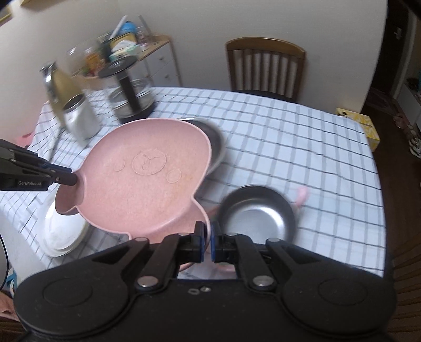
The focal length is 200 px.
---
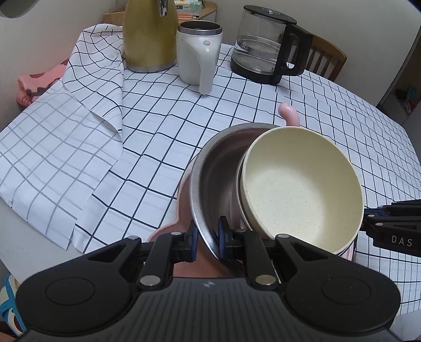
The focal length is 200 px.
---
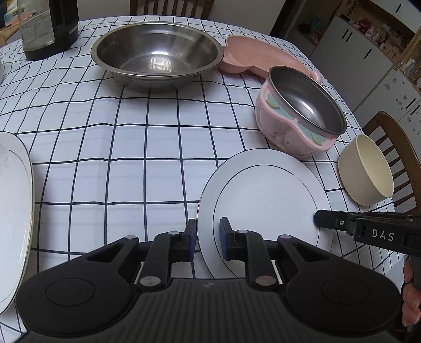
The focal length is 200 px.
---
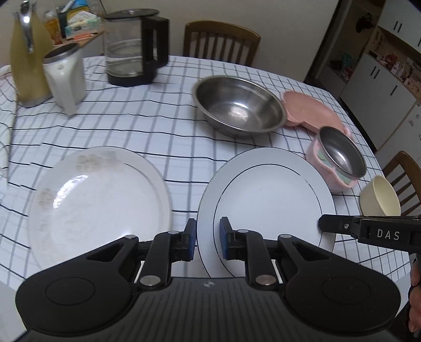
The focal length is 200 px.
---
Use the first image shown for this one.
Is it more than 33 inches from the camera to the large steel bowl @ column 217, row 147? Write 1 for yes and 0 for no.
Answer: 0
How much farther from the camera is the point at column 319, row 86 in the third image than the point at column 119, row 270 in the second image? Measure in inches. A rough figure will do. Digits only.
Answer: 7
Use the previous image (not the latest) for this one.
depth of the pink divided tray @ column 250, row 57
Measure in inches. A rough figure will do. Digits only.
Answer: 14
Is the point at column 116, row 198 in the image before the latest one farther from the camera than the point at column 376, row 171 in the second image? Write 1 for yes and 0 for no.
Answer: 0
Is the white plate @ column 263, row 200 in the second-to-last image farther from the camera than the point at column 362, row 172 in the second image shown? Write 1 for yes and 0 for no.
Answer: 0
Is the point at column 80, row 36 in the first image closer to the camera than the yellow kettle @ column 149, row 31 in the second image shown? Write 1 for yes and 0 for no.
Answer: 0
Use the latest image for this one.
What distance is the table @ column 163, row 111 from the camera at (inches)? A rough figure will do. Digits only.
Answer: 15
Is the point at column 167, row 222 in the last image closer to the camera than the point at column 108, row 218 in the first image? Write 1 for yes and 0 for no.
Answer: 0
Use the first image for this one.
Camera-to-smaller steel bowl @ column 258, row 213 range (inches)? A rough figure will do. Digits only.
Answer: 12
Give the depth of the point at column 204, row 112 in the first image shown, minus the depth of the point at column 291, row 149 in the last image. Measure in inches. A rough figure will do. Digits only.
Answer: 6
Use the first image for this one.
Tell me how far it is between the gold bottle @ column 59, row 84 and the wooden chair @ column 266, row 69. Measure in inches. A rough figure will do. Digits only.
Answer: 41
